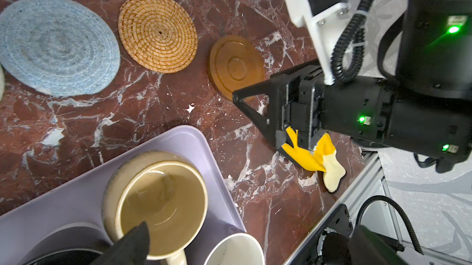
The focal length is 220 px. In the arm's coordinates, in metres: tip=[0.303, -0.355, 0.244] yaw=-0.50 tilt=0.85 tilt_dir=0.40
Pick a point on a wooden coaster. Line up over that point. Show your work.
Wooden coaster: at (157, 30)
Going straight down, the gripper lands at: (145, 184)
Gap right in the image ≈ 0.001 m
Gap up in the image ≈ 0.196 m
Image right, in the arm's axes = (cos(yaw), sin(yaw)) = (cos(-0.50), sin(-0.50)) = (0.878, -0.479)
Image up, in the arm's axes = (-sin(yaw), cos(yaw)) = (0.479, 0.878)
Move = gap right × image right + gap up × image up = 0.001 × (0.878, -0.479) + 0.196 × (0.479, 0.878) = (0.095, 0.172) m
New position = tip + move = (0.303, -0.355) + (0.095, 0.172) = (0.398, -0.183) m
Distance to move = √(0.095² + 0.172²) = 0.196 m
Lined up already (within 0.02 m)? 0.196 ≥ 0.02, so no
